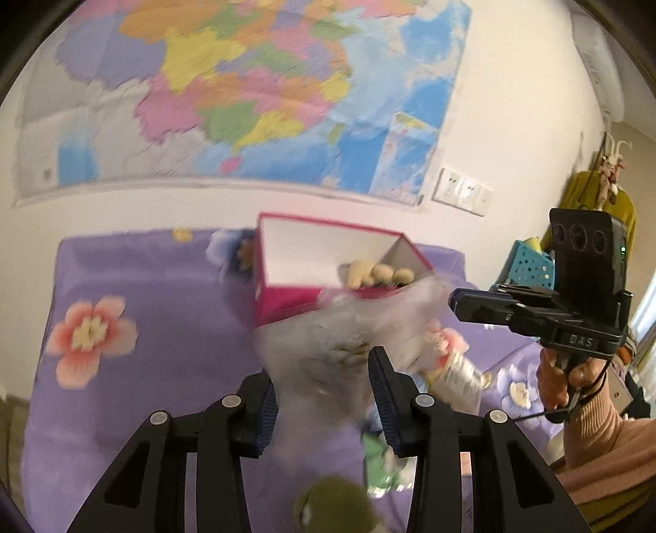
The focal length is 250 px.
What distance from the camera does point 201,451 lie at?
1.98 inches

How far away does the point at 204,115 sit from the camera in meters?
0.29

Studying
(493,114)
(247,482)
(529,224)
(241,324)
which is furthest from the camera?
(529,224)

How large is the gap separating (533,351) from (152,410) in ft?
2.33

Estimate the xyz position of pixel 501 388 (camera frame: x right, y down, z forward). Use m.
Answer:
(0.299, 0.174, 0.337)

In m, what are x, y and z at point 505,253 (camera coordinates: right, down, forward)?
(0.717, -0.139, 0.837)

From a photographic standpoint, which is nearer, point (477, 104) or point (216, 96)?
point (216, 96)

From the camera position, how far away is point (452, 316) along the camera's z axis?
487 millimetres

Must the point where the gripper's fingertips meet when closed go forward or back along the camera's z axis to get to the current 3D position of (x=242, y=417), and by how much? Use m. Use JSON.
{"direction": "back", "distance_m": 0.059}

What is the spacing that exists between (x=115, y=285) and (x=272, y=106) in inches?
15.31

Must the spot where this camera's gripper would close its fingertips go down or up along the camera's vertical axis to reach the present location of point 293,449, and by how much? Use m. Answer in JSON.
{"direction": "down", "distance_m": 0.125}

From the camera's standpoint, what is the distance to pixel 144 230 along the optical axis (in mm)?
358

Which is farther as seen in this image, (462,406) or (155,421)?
(462,406)

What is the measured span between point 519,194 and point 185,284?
100.9 cm

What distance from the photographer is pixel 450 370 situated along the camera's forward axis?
0.998 ft

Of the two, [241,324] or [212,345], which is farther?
[241,324]

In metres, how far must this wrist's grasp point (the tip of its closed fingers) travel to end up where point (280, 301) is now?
0.16

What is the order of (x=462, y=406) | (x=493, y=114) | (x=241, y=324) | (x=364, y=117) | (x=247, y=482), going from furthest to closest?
1. (x=493, y=114)
2. (x=364, y=117)
3. (x=241, y=324)
4. (x=462, y=406)
5. (x=247, y=482)

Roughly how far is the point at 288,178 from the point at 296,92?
159 millimetres

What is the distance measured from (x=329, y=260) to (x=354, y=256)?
0.05 metres

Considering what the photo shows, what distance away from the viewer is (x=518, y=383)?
351mm

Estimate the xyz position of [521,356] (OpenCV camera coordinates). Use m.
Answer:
(0.417, 0.148, 0.416)

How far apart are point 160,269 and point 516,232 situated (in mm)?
1140

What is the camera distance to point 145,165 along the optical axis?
297 millimetres

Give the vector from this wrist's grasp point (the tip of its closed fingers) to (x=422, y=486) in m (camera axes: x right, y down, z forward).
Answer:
(0.024, 0.015, -0.084)

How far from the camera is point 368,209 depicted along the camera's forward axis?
1.689ft

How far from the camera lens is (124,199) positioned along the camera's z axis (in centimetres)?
31.1
